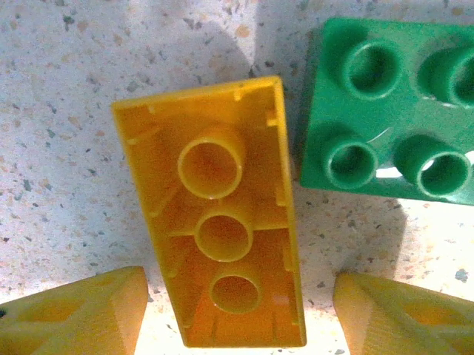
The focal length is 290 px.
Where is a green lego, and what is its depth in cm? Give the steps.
Position in the image: (386, 127)
Edges: (383, 195), (395, 21)
Size in the image = √((395 − 383)² + (195 − 21)²) = 174 px
True size ≈ 3.2 cm
Distance from the camera = focal length × true size / size in the image = 290 × 3.2 / 174 = 5.3 cm
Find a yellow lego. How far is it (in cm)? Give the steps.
Position in the image: (206, 148)
Edges: (148, 225), (293, 210)
Size in the image = √((293 − 148)² + (225 − 210)²) = 146 px
True size ≈ 3.2 cm
Distance from the camera = focal length × true size / size in the image = 290 × 3.2 / 146 = 6.4 cm
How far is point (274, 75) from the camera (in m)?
0.07
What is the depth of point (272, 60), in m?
0.07
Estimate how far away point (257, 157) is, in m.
0.07
